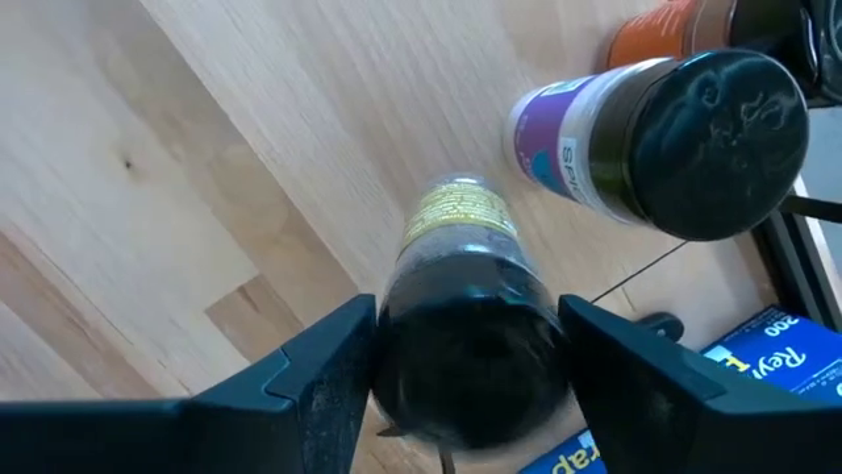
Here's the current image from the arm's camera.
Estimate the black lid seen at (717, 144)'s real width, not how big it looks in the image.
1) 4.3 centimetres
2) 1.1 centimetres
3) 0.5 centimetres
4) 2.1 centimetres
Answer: 1) 4.3 centimetres
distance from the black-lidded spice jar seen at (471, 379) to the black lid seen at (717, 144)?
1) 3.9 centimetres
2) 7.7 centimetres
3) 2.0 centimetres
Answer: 2) 7.7 centimetres
